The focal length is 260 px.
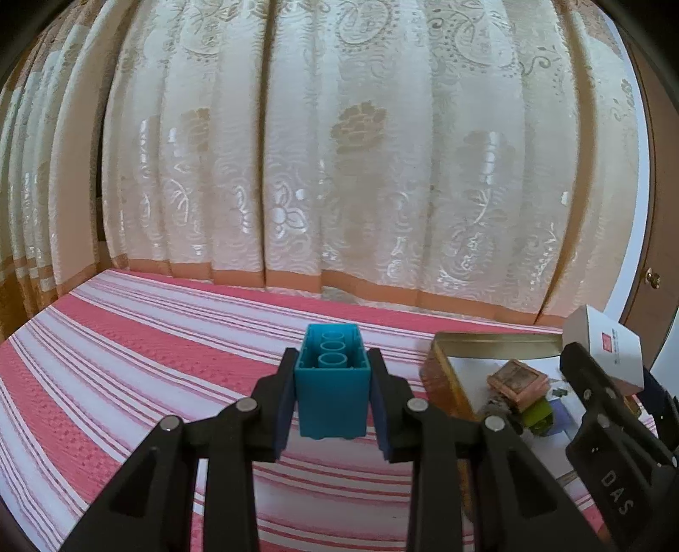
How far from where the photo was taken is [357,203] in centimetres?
35.7

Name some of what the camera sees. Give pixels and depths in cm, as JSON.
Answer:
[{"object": "blue brick", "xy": [332, 382], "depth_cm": 9.9}, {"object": "striped bedcover", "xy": [149, 361], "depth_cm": 22.7}]

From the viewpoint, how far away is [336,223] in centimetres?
38.2

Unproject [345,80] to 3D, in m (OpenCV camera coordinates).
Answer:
(0.020, -0.309, 0.289)

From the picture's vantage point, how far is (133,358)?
0.738 ft

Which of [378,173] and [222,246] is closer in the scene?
[378,173]

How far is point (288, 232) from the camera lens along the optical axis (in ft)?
1.178

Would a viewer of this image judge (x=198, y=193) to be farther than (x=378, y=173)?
Yes

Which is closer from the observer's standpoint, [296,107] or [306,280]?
[296,107]

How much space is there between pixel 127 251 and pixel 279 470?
1.656 feet

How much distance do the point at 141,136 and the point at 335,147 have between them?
34.1 centimetres

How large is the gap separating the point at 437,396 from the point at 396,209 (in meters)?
0.244

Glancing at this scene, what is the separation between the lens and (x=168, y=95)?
26.6 centimetres

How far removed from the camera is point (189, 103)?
0.287 meters

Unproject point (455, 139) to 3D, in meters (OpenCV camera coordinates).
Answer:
(0.176, -0.216, 0.294)

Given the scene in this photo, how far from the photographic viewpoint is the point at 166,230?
1.247 ft

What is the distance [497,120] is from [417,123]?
129 mm

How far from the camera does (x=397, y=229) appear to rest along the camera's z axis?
35.0 centimetres
